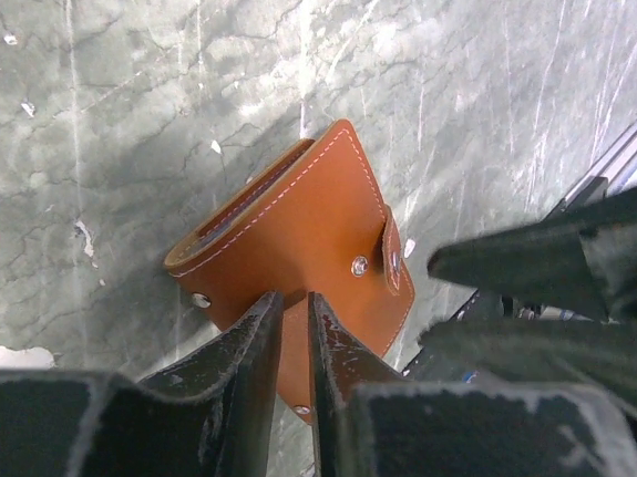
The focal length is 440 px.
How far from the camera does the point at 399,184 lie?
212 mm

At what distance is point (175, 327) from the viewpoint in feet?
0.47

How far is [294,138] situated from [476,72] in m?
0.13

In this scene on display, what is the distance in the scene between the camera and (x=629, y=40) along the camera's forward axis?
16.12 inches

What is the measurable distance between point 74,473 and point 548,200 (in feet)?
1.28

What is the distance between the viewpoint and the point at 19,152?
0.10m

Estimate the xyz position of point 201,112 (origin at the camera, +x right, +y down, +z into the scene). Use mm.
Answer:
(-36, -39, 134)

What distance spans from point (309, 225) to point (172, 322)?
0.06 metres

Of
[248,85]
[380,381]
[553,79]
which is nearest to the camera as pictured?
[380,381]

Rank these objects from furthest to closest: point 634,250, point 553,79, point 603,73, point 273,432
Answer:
point 603,73
point 553,79
point 273,432
point 634,250

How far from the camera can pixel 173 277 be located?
0.428ft

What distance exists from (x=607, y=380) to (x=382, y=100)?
0.13 metres

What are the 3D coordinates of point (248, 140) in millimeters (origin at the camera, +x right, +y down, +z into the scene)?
(-24, -34, 149)

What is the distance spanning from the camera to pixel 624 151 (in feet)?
1.57

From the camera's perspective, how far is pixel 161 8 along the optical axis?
12.0cm

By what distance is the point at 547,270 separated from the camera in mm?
138

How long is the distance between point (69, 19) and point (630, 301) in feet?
0.61

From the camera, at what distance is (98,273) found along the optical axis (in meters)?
0.12

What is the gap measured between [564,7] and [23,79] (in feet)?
1.08

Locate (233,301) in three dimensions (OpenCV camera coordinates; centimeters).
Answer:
(-2.8, 2.0, 13.9)

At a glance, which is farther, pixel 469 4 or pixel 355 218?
pixel 469 4

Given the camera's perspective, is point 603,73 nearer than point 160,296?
No
